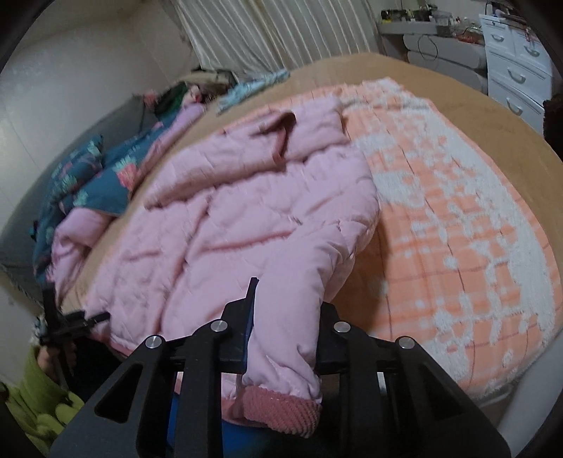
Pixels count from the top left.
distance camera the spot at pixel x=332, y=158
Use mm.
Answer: 302 mm.
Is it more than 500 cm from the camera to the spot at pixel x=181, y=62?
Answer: No.
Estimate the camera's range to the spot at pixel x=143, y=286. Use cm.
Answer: 28.9 cm.
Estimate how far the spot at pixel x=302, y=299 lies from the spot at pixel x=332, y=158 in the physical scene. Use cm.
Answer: 26.5 cm.
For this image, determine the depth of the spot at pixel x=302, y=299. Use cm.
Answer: 8.5 cm.
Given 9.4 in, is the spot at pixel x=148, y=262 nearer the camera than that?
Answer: No.
